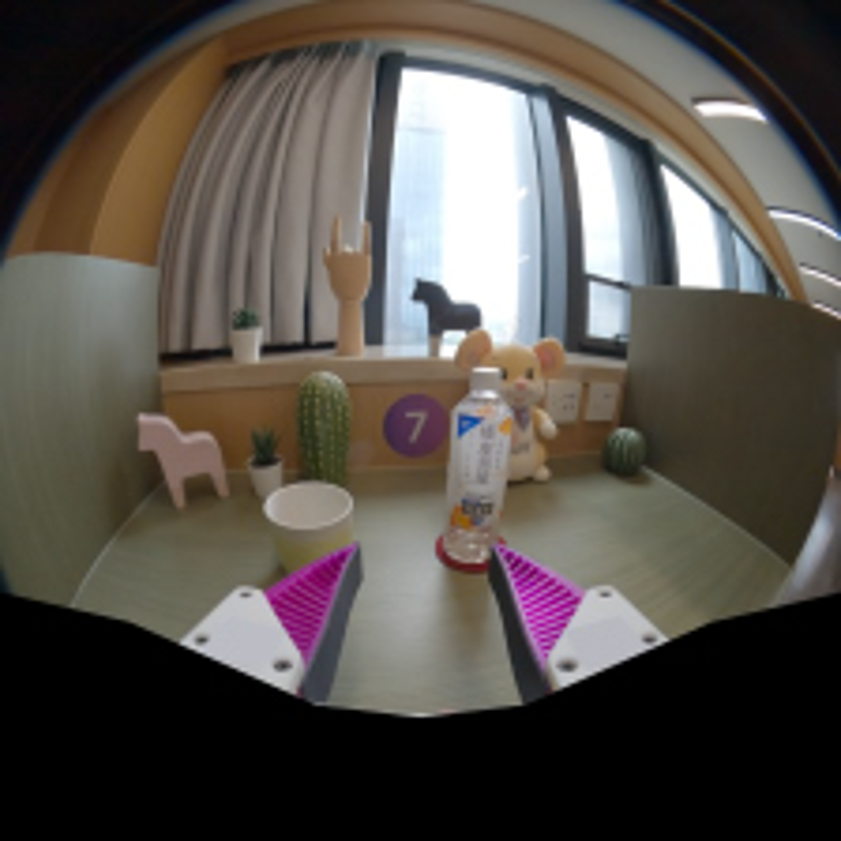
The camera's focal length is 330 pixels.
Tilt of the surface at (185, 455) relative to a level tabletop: 90 degrees
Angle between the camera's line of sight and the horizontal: 16 degrees
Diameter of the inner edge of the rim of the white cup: 0.086 meters
